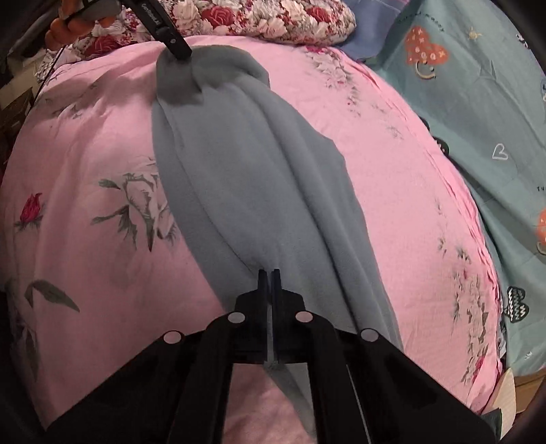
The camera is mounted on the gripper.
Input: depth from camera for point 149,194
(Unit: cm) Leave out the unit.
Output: 13.7
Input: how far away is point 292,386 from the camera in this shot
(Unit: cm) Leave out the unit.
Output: 11.1
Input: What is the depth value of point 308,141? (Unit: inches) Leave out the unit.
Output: 7.6
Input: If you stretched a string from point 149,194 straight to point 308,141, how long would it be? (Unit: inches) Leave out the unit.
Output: 5.9
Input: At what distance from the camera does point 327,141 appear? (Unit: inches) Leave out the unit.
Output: 8.2
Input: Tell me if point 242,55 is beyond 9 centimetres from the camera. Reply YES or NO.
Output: YES
